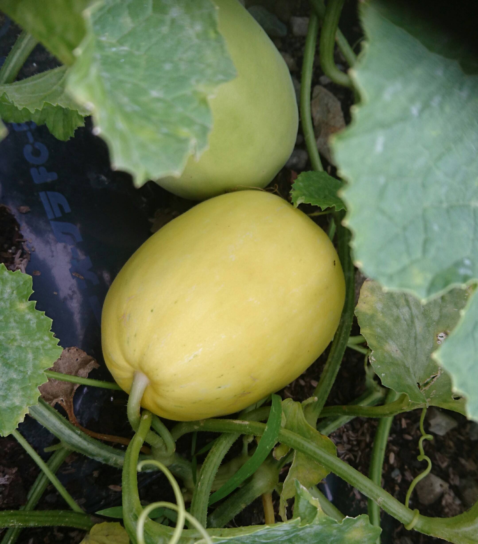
Which is the more faraway one, the green vine @ (306, 93) or the spot at pixel (346, 148)?
1. the spot at pixel (346, 148)
2. the green vine @ (306, 93)
2
Which is the more faraway one, the small stone @ (325, 118) or the green stem segment @ (310, 453)?
1. the green stem segment
2. the small stone
2
Which is the more faraway one, the spot at pixel (305, 387) or the curled tendril @ (419, 458)?
1. the spot at pixel (305, 387)
2. the curled tendril @ (419, 458)
1
In terms of distance to the camera, which is greater: the green leaf @ (409, 339) or the spot at pixel (70, 300)?
1. the spot at pixel (70, 300)
2. the green leaf @ (409, 339)
1
Give me the depth of the white fruit stem @ (136, 406).
1. 93.0cm
2. 34.4cm
3. 56.6cm
4. 152.9cm
3
What distance separates the spot at pixel (196, 379) from the camera?
1. 55.1cm
2. 31.2cm
1
